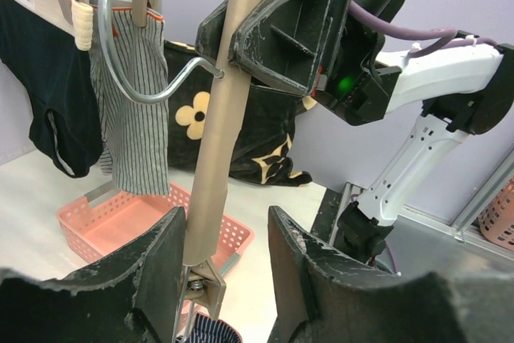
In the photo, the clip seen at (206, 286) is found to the left of the gripper.
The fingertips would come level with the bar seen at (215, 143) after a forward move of 2 centimeters.
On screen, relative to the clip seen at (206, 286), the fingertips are higher.
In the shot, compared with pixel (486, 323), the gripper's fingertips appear higher.
